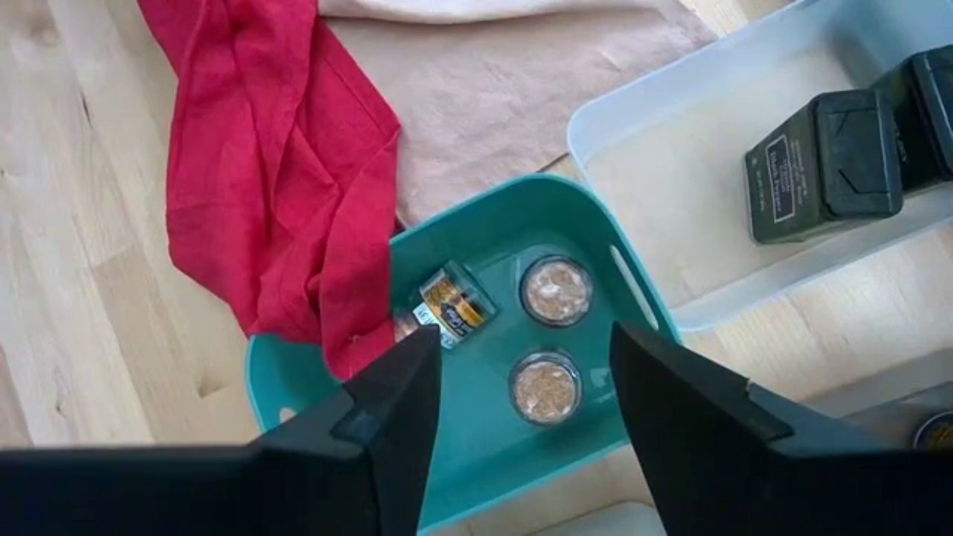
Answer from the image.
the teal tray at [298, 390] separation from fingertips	21 centimeters
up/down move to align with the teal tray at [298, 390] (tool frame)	down: 11 centimeters
